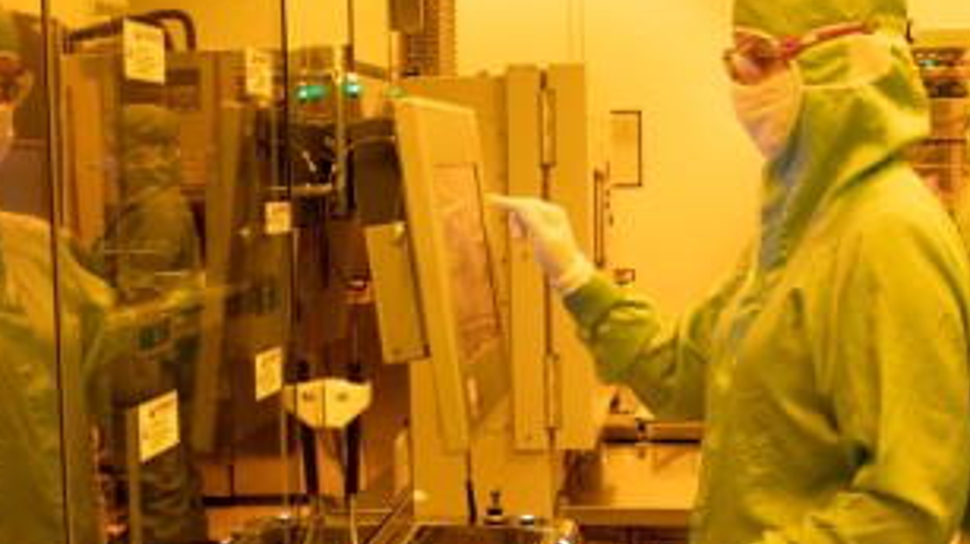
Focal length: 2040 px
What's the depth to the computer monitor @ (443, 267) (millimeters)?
2820 mm
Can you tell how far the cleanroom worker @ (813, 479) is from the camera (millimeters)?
2613 mm
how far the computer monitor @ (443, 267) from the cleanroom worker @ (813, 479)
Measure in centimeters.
59.4 cm
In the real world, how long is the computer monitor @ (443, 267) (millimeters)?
493 mm
